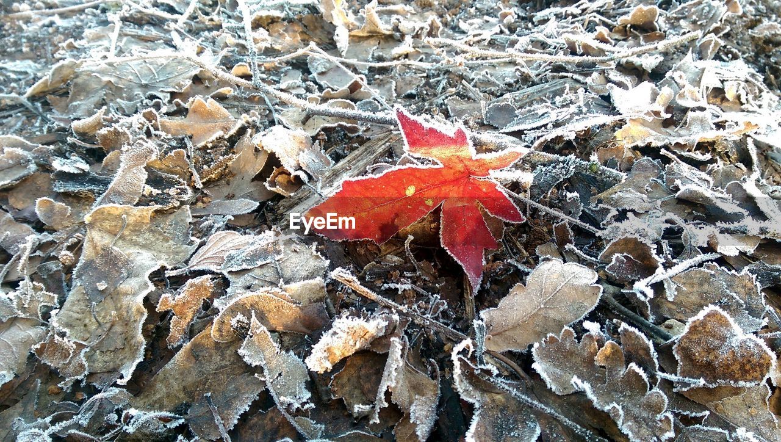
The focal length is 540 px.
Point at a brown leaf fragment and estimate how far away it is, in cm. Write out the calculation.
Location: (119, 282)
Opposite edges: (88, 369), (146, 207)
Size in pixels = √((146 - 88)² + (369 - 207)²) = 172 px
Real size ≈ 7.0 cm
Depth = focal length · real size / size in pixels = 540 · 7.0 / 172 = 22.0 cm
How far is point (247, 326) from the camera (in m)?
0.20
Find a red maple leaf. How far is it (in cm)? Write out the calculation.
Location: (429, 193)
Opposite edges: (307, 212), (501, 190)
Size in pixels = √((501 - 307)² + (212 - 190)²) = 195 px
Real size ≈ 7.5 cm
Depth = focal length · real size / size in pixels = 540 · 7.5 / 195 = 20.8 cm
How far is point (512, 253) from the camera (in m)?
0.23
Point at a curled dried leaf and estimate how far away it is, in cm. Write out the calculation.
Location: (722, 351)
Opposite edges: (680, 336), (770, 369)
Size in pixels = √((770 - 680)² + (369 - 336)²) = 96 px
Real size ≈ 3.2 cm
Depth = focal length · real size / size in pixels = 540 · 3.2 / 96 = 18.0 cm
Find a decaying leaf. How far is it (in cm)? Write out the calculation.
Location: (541, 304)
Opposite edges: (485, 342), (596, 273)
Size in pixels = √((596 - 485)² + (342 - 273)²) = 131 px
Real size ≈ 4.8 cm
Depth = focal length · real size / size in pixels = 540 · 4.8 / 131 = 19.8 cm
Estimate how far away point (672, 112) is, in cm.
27.1
